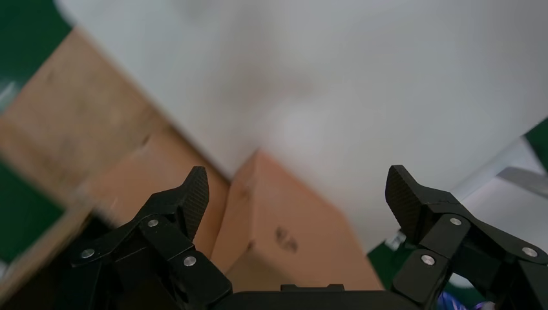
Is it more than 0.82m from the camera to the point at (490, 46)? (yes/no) No
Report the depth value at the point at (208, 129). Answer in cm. 39.9cm.
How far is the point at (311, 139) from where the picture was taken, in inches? 16.5in, roughly.
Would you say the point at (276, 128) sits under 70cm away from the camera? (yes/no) Yes
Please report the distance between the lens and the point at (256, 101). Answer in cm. I'd say 39.2cm.
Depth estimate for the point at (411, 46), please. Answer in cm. Estimated at 38.3cm.
